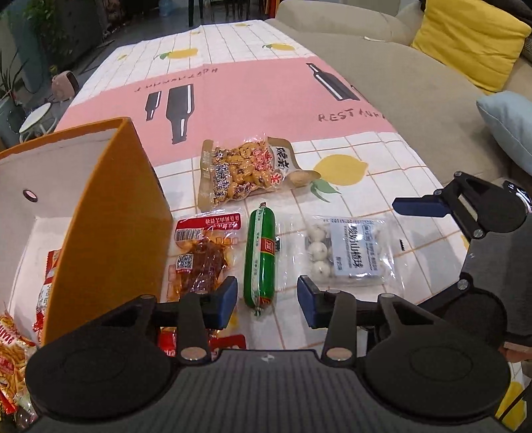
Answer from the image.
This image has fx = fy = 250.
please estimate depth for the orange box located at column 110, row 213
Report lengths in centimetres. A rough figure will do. Looks like 11 cm.
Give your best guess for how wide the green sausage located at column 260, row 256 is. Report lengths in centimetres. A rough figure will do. Just about 2 cm.
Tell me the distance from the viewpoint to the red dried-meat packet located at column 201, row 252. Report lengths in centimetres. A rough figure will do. Close to 19 cm.
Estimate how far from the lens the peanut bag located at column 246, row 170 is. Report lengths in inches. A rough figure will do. The peanut bag located at column 246, row 170 sits about 9 in away.
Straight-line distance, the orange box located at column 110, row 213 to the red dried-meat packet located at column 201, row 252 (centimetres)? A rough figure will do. Around 9 cm.
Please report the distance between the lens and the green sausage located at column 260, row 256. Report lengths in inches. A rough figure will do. It's roughly 7 in from the lens.
